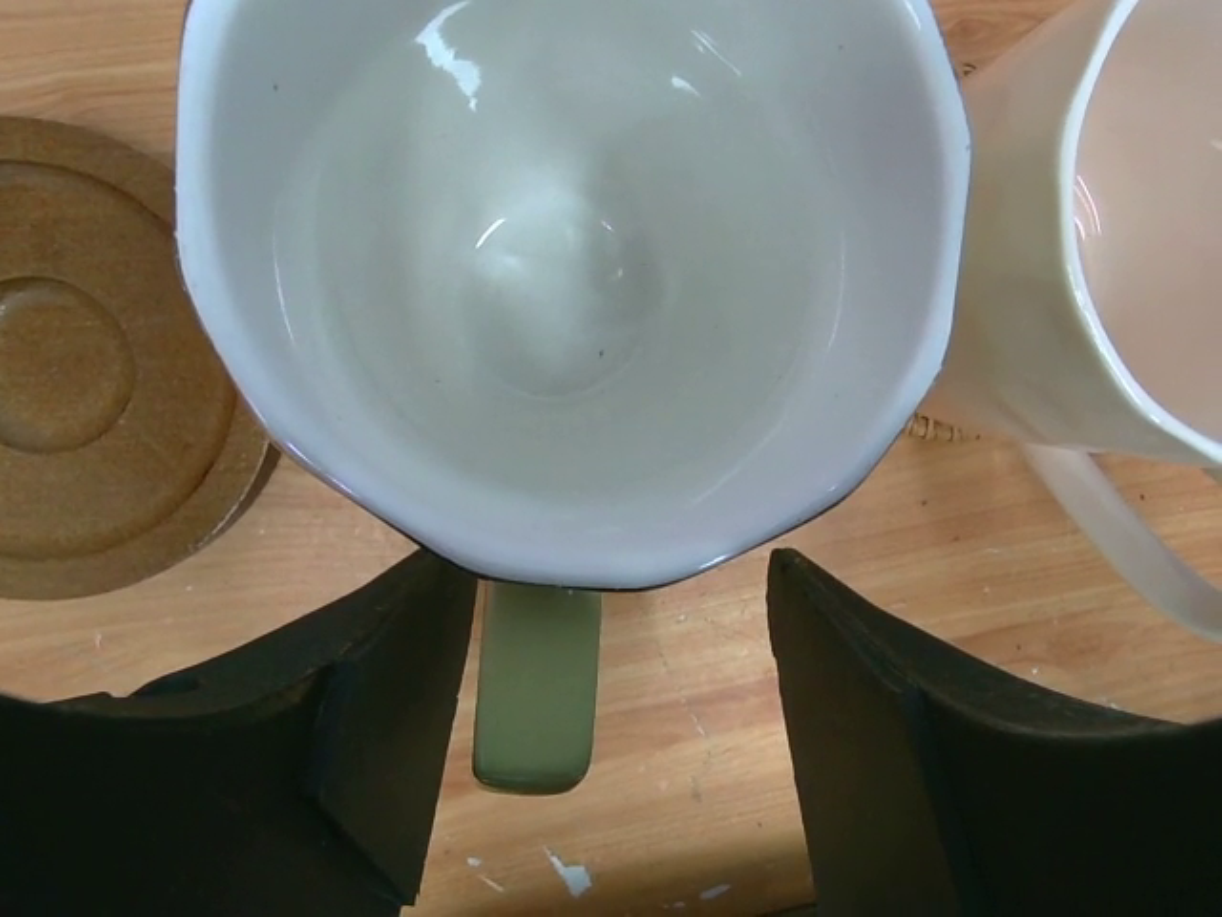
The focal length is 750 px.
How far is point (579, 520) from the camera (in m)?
0.086
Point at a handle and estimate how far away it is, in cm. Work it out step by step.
Pixel: (1169, 583)
Opposite edges: (1105, 559), (1144, 522)
Size in pixels = √((1144 − 1105)² + (559 − 522)²) = 54 px
True size ≈ 1.2 cm
Distance = focal length × true size ÷ size in pixels = 750 × 1.2 ÷ 54 = 16.7 cm
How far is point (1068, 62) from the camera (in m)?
0.108
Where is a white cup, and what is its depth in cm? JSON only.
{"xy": [579, 281], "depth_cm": 17.5}
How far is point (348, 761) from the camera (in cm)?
8.2
